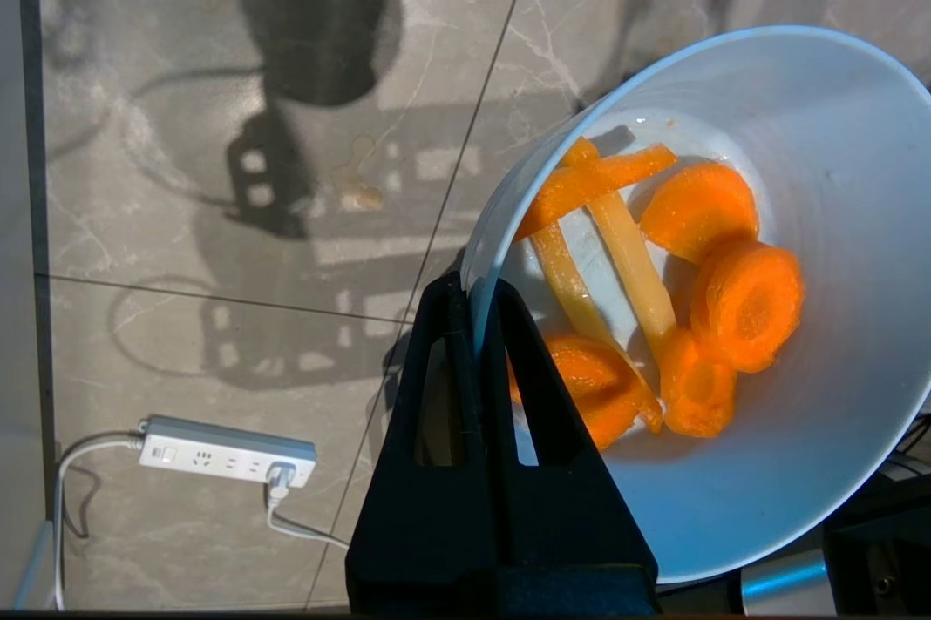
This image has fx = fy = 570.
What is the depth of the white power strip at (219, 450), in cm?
68.3
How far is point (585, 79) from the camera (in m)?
0.56
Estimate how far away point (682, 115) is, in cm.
13.5
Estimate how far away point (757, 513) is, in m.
0.14
